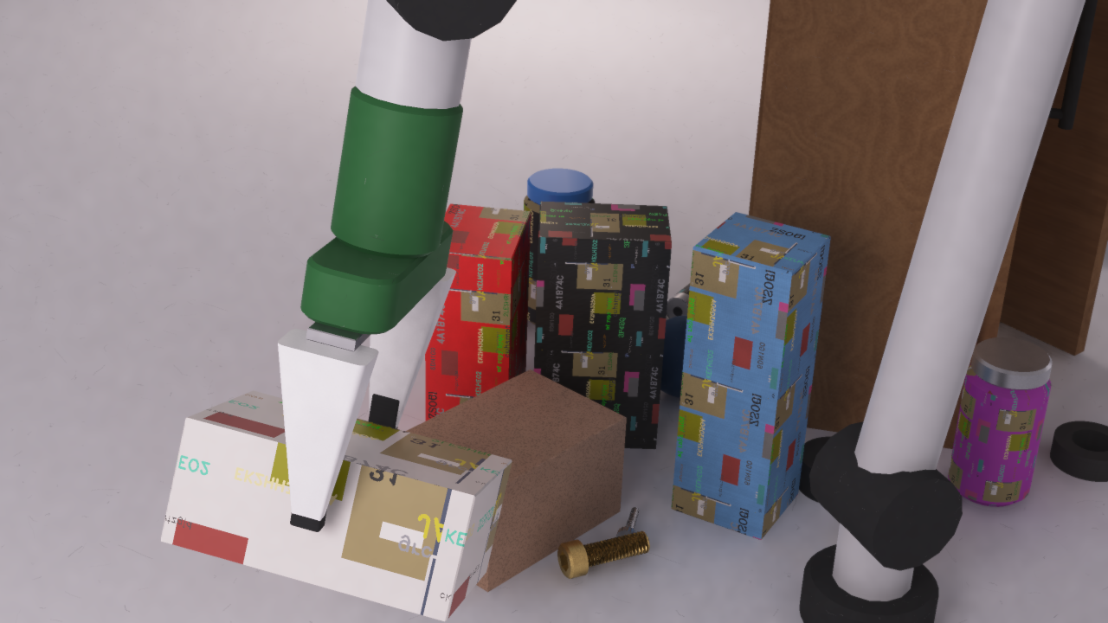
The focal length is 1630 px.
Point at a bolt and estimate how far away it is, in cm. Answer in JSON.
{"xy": [599, 553], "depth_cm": 111.1}
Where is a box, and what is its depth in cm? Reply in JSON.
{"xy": [605, 306], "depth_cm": 120.3}
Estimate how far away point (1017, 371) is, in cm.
115.3
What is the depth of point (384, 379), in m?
0.90
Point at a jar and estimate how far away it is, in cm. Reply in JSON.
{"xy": [1001, 421], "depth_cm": 116.9}
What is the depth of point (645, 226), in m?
1.20
